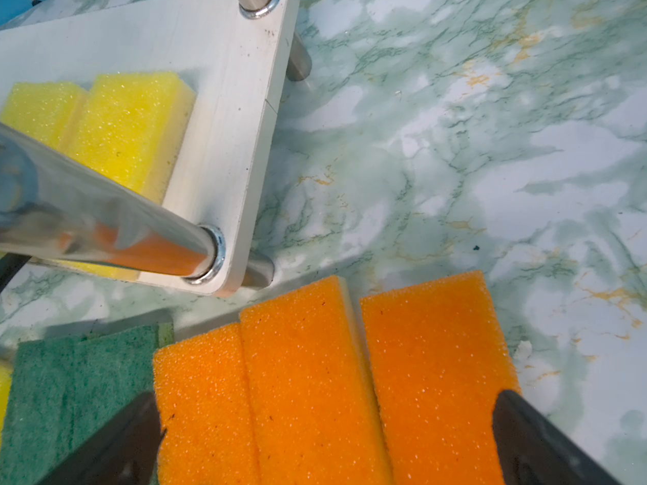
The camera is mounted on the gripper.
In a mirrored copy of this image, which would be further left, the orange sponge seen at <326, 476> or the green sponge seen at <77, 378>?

the orange sponge

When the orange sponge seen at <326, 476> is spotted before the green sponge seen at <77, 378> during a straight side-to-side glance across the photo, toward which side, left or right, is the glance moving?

left

